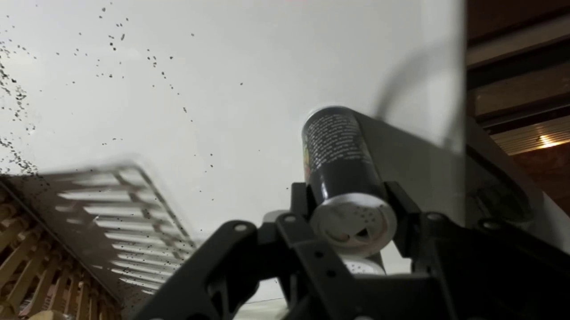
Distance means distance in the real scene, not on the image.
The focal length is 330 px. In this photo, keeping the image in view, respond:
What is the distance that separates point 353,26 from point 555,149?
1282mm

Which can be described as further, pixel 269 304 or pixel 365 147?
pixel 269 304

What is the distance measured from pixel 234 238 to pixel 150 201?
18.6 centimetres

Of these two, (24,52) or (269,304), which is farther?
(269,304)

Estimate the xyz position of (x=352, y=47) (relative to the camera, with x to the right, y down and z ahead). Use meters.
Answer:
(0.039, -0.069, 0.196)

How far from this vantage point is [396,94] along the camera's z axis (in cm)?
21.2

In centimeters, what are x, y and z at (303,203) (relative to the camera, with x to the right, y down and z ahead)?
(0.7, 1.8, 14.1)

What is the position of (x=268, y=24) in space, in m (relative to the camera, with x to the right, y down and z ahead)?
(-0.011, -0.081, 0.190)

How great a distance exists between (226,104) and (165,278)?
20.6 centimetres

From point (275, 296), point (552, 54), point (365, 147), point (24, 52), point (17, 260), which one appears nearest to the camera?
point (365, 147)

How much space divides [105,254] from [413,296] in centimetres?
30.6

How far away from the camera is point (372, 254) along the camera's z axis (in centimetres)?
15.5

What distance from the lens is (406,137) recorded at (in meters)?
0.229

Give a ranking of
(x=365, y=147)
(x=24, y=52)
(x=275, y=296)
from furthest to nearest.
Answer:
(x=275, y=296)
(x=24, y=52)
(x=365, y=147)

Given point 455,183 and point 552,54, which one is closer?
point 455,183

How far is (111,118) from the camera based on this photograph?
0.747ft

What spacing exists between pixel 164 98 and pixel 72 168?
0.339ft

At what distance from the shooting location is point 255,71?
20.6cm

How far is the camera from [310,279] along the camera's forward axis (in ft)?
0.285

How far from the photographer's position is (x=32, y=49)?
0.664 feet

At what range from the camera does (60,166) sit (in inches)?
9.92

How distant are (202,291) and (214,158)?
16.5 cm

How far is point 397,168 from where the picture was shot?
245mm
